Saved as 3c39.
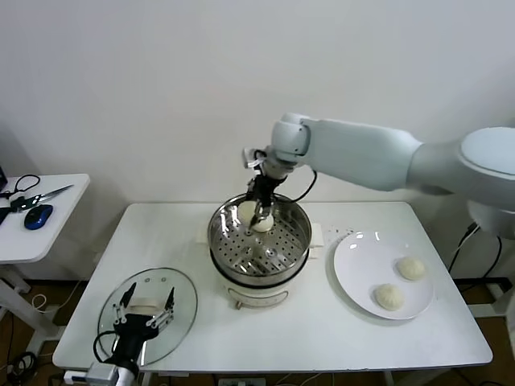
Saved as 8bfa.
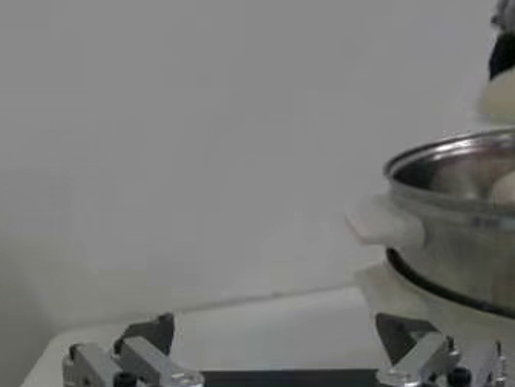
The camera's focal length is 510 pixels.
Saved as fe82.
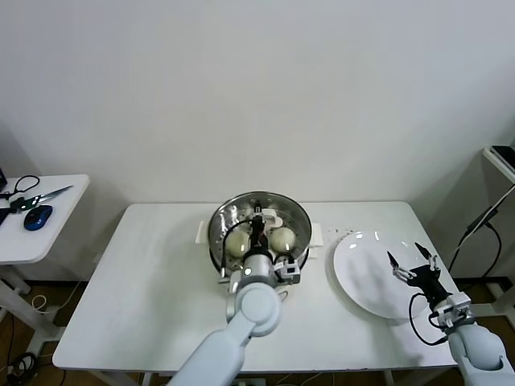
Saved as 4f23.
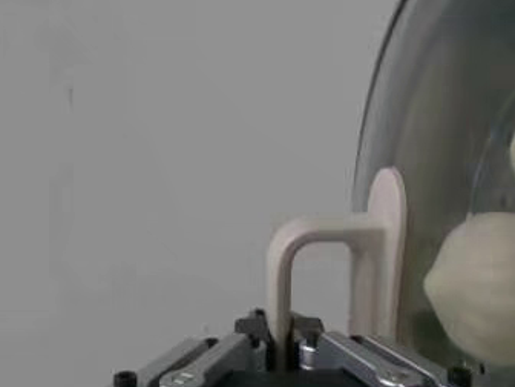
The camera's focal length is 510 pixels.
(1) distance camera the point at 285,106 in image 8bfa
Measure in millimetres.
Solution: I'd estimate 666 millimetres.
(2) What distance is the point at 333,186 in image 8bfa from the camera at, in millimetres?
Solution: Somewhere near 694 millimetres.
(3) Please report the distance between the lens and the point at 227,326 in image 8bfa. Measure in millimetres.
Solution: Roughly 652 millimetres from the viewpoint.
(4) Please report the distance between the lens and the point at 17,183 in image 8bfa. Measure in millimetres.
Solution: The depth is 662 millimetres.
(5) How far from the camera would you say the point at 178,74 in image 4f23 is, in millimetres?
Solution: I'd estimate 478 millimetres.
